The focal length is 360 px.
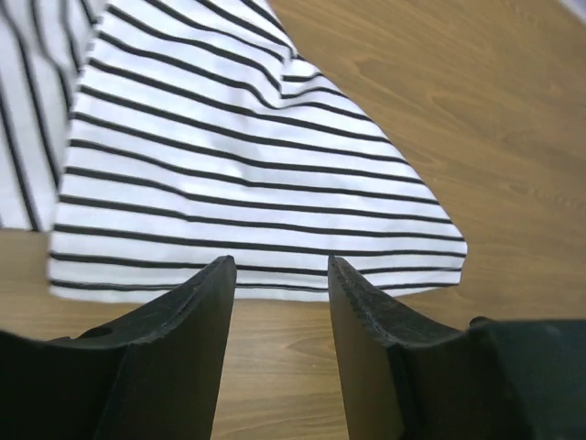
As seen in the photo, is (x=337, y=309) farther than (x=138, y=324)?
Yes

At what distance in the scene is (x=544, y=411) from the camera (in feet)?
0.096

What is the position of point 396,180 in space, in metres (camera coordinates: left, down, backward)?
(-0.100, -0.044, -0.352)

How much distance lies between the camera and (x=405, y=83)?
387 mm

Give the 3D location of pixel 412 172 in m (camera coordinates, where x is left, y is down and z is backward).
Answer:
(-0.118, -0.053, -0.362)

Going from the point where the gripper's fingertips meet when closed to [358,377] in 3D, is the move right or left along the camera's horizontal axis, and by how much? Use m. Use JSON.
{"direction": "right", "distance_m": 0.021}

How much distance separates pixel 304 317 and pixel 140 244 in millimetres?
160

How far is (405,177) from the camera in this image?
1.169ft

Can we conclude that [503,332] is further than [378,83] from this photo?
No

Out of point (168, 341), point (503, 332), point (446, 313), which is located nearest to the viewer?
point (503, 332)

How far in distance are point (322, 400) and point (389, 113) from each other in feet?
0.971

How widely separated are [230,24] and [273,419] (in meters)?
0.328

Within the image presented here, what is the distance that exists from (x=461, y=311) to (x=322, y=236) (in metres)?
0.229

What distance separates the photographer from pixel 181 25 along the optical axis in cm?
25.1

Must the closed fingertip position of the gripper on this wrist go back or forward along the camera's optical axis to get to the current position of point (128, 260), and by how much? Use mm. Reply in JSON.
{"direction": "forward", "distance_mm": 92}

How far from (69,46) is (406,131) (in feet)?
1.020

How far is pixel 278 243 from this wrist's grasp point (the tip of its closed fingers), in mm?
150

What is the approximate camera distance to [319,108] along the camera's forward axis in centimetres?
30.7

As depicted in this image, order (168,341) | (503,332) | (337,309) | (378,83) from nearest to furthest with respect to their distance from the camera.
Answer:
(503,332), (168,341), (337,309), (378,83)

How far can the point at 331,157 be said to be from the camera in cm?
31.6

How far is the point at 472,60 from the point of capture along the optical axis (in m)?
0.439

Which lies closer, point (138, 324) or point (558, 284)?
point (138, 324)

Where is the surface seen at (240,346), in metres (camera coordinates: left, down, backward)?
(0.047, 0.102, -0.302)

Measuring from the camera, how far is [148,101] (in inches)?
9.70

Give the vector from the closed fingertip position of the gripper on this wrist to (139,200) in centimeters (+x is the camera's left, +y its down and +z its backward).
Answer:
(10.0, -3.3, -9.3)

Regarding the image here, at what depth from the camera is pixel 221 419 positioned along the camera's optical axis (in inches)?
11.57

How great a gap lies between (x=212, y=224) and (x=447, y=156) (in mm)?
293
